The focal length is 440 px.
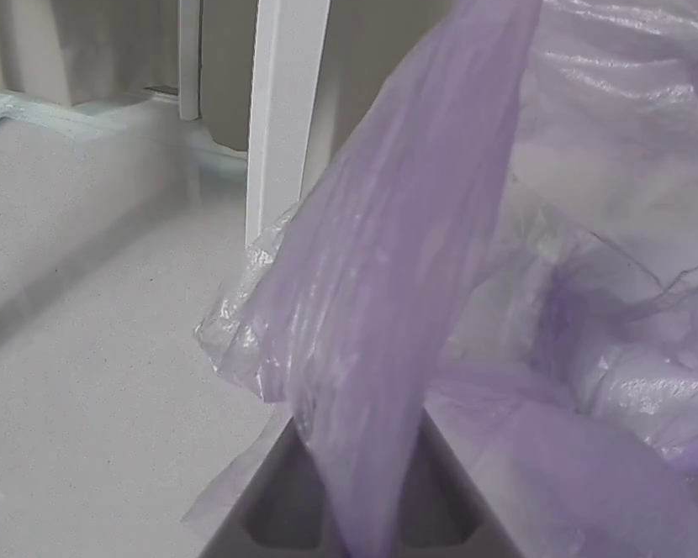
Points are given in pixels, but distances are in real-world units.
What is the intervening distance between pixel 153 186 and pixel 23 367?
0.233 m

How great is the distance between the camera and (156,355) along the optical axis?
14.34 inches

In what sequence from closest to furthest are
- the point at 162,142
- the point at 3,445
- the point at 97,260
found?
the point at 3,445
the point at 97,260
the point at 162,142

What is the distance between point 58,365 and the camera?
0.349 metres

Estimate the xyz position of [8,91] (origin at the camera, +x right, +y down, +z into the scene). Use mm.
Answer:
(-504, -240, 491)

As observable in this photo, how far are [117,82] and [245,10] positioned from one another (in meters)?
0.228

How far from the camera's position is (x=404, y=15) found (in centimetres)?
32.6

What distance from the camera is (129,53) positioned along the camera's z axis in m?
0.453

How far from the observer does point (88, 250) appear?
40.5 cm

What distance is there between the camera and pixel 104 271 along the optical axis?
0.397 meters

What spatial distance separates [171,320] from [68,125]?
0.337 metres

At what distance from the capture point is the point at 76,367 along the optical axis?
1.151 feet

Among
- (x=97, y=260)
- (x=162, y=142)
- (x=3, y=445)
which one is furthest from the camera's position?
(x=162, y=142)

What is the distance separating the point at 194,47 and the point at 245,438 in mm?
424

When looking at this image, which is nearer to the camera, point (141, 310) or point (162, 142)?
point (141, 310)

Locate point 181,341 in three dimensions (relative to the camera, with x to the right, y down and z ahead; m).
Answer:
(-0.142, 0.058, 0.369)

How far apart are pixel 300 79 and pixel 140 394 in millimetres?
296

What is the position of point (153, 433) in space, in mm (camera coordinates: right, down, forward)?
(-152, 129, 334)

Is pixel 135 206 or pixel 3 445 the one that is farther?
pixel 135 206

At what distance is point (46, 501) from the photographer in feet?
0.930

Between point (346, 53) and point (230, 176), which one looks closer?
point (346, 53)

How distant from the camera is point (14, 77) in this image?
446 millimetres

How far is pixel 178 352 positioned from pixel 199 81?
33.8 cm
